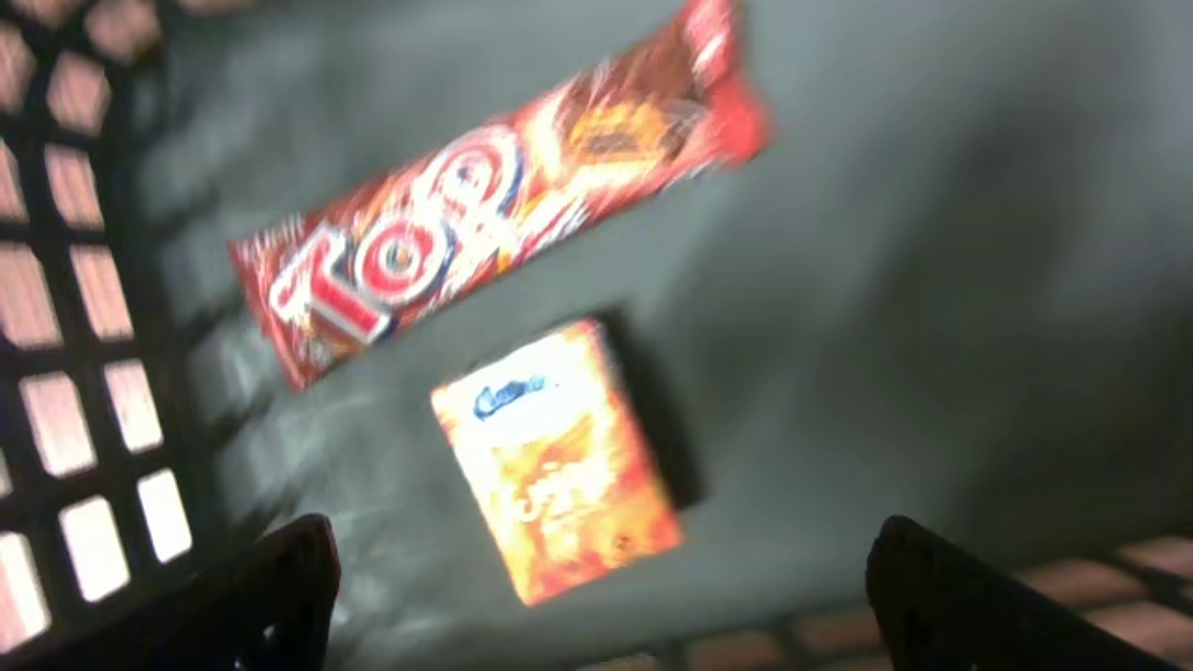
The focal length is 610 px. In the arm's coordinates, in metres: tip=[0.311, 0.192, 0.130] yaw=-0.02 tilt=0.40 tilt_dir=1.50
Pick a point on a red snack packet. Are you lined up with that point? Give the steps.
Red snack packet: pixel (358, 267)
Going straight down, the gripper lands at: (590, 437)
Error right in the picture ≈ -0.072 m
Error up in the picture ≈ 0.049 m
Picture right, in the arm's axes = (cos(yaw), sin(yaw)) = (cos(-0.02), sin(-0.02)) = (1.000, -0.020)
Picture up, in the arm's axes = (-sin(yaw), cos(yaw)) = (0.020, 1.000)
Move = error right × picture right + error up × picture up = -0.072 × (1.000, -0.020) + 0.049 × (0.020, 1.000) = (-0.071, 0.050) m
Goal = tip + move = (0.311, 0.192) + (-0.071, 0.050) = (0.240, 0.242) m
Distance to move = √((-0.071)² + 0.050²) = 0.087 m
Lined up (within 0.02 m)? 0.087 ≥ 0.02, so no
